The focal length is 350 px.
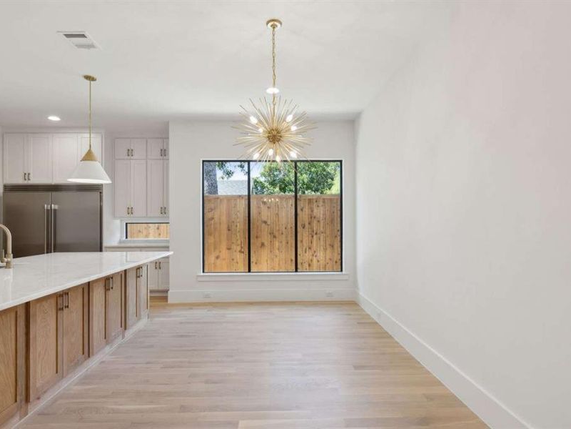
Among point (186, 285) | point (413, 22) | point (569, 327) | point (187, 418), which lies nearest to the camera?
point (569, 327)

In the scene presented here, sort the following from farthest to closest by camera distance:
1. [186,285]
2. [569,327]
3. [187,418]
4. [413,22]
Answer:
[186,285] > [413,22] > [187,418] > [569,327]

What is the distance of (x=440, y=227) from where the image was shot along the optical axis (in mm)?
2769

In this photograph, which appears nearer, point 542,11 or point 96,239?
point 542,11

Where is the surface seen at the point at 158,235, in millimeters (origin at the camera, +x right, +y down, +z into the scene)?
(-2241, 373, 6145)

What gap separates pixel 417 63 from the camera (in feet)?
10.5

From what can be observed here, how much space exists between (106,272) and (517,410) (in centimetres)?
276

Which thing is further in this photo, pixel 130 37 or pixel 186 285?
pixel 186 285

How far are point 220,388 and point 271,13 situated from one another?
9.17ft

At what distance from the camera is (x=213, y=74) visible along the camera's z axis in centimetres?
363

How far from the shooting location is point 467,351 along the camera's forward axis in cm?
242

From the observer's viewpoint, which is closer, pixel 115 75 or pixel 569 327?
pixel 569 327

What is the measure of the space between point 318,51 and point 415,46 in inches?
33.5

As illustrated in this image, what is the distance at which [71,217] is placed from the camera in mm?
5448

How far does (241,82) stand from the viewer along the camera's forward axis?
3860 millimetres

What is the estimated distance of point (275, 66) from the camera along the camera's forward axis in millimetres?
3468

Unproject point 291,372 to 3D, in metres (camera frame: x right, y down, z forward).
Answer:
(0.05, 1.29, 2.88)

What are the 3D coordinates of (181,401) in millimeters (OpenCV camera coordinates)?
(-724, 1299, 2427)

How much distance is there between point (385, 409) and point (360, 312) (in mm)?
2422

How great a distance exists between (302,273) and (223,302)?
1290mm

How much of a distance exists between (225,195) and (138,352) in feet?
9.17

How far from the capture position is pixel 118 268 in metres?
2.79

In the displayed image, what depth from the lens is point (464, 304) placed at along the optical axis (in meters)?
2.46
